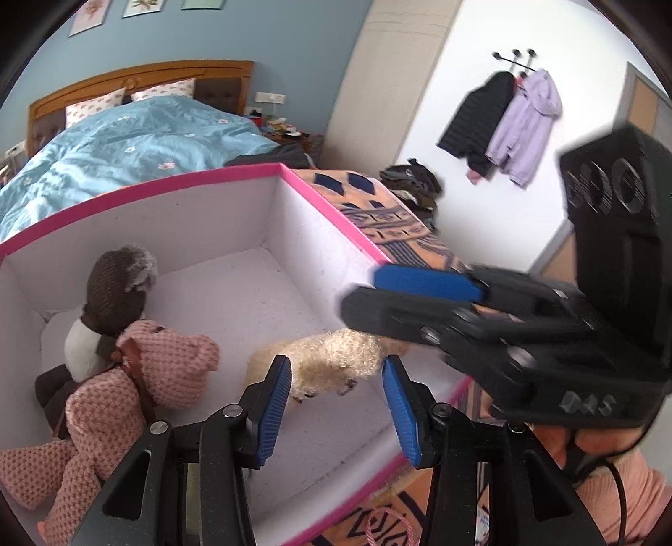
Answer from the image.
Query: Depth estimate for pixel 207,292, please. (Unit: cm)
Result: Approximately 22.7cm.
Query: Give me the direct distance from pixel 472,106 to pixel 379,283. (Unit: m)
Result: Approximately 1.592m.
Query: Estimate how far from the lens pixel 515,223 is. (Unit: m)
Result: Approximately 1.147m.
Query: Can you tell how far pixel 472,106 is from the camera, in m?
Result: Approximately 1.036m.
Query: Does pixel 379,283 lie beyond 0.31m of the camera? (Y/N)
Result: N.
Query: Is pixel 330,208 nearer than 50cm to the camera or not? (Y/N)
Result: Y.
